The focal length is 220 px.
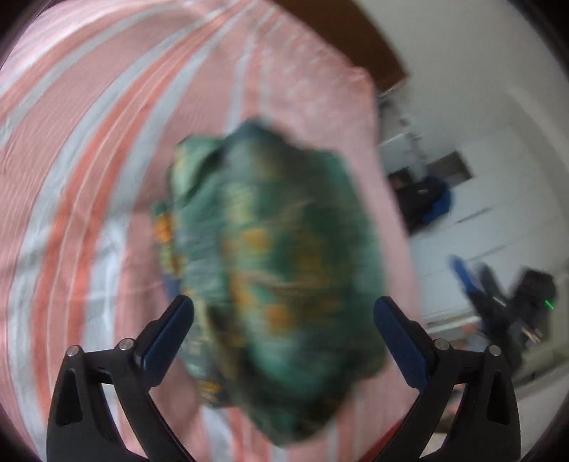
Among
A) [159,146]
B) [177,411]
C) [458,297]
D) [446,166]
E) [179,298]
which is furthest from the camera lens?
[446,166]

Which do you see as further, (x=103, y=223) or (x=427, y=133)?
(x=427, y=133)

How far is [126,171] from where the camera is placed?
166 millimetres

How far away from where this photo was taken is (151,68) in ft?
0.68

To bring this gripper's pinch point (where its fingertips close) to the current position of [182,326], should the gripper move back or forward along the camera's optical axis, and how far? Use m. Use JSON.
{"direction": "back", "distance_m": 0.039}

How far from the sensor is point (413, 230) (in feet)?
5.93

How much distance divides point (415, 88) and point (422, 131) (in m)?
0.51

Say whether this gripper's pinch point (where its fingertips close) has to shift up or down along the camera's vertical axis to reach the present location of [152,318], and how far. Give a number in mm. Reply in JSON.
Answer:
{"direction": "down", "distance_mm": 32}

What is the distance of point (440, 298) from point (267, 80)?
215.3 centimetres

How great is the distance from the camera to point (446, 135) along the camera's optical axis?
5.560ft

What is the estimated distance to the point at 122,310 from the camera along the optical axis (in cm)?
13.2

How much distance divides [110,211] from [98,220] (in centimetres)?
1.4

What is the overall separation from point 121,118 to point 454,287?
2.31 m

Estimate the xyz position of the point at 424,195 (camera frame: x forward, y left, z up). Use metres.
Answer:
(1.513, -1.161, 0.339)

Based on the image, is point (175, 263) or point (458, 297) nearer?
point (175, 263)

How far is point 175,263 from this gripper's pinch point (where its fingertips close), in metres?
0.09

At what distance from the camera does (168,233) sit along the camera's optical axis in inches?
6.30

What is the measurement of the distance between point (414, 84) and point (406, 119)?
39.5 centimetres

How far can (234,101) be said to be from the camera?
334 mm

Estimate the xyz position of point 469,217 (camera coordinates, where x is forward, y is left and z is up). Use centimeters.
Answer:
(149.2, -173.7, 17.6)

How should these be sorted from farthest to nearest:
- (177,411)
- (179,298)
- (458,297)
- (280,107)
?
(458,297)
(280,107)
(177,411)
(179,298)

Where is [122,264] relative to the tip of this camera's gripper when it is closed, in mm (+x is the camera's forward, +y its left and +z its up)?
(14, 130, 12)

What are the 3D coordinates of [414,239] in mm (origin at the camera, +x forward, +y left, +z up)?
(1945, -1333, -28)

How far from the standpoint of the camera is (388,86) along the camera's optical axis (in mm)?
1373

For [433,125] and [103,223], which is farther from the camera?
[433,125]

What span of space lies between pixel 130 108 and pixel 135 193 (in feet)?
0.38

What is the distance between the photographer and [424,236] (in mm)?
1861
